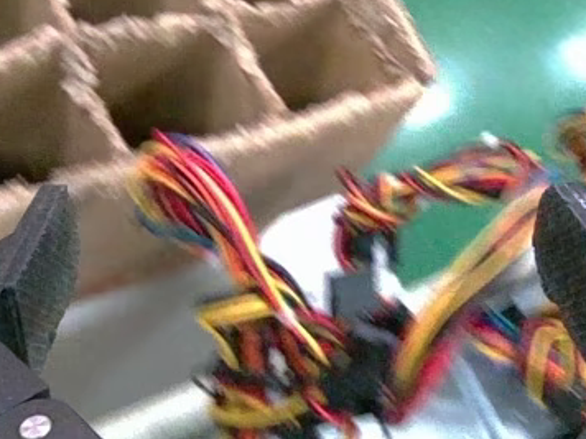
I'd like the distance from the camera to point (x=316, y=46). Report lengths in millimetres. It's about 480 millimetres away.
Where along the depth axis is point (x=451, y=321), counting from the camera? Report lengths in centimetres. Depth: 29.7 centimetres.
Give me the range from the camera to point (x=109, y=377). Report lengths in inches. Its depth is about 20.6 inches.
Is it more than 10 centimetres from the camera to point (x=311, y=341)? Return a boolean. true
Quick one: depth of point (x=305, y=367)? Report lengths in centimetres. Its depth is about 25.6 centimetres.
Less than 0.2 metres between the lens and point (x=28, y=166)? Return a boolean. false
